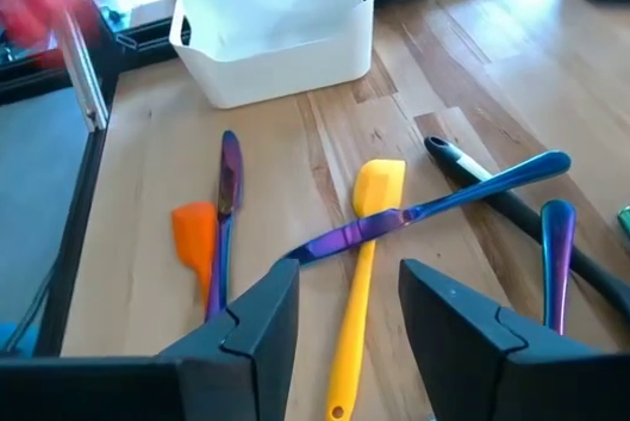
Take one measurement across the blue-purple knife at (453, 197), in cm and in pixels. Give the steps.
Actual span ≈ 21.7 cm
Edges: (285, 258), (568, 157)
Span in the image = sqrt((568 - 285)^2 + (258 - 157)^2) = 300 px
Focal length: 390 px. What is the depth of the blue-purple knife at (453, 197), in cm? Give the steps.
Distance = focal length * actual span / span in the image = 390 * 21.7 / 300 = 28.2 cm
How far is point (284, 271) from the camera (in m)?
0.094
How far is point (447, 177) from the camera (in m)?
0.313
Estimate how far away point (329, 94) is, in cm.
40.1
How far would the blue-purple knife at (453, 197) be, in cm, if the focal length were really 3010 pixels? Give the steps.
Distance = focal length * actual span / span in the image = 3010 * 21.7 / 300 = 217.7 cm
